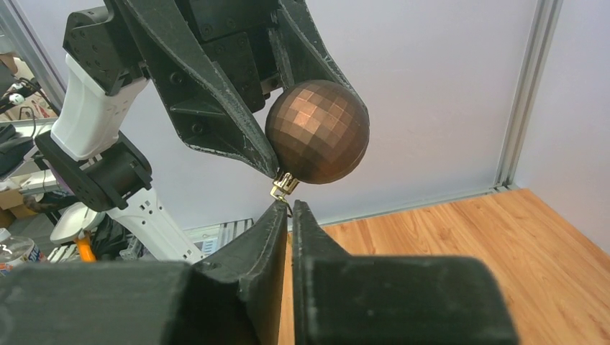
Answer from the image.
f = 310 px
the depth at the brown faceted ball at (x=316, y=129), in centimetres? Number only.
12.3
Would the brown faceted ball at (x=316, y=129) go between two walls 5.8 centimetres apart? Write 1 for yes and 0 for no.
1
